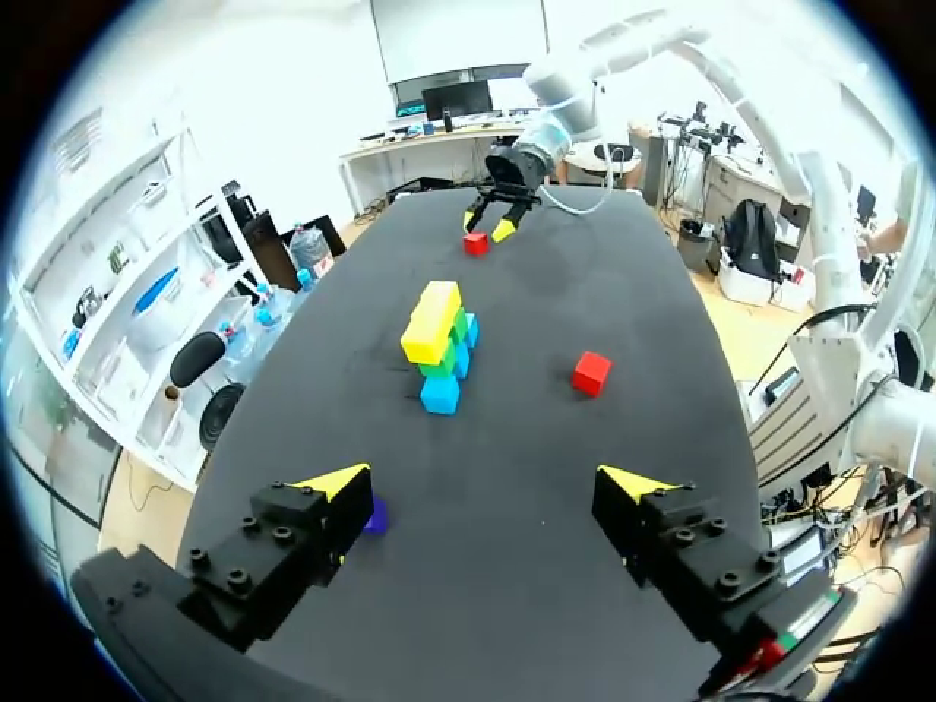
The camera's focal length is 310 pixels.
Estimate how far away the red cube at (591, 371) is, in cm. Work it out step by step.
Physical size ≈ 4.1 cm
Edge pixels: (581, 391), (599, 356)
Size in pixels = √((599 - 581)² + (391 - 356)²) = 39 px
Depth = focal length · physical size / size in pixels = 310 · 4.1 / 39 = 32.6 cm
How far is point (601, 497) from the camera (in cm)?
9.5
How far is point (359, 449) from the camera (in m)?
0.302
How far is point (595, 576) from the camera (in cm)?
19.5
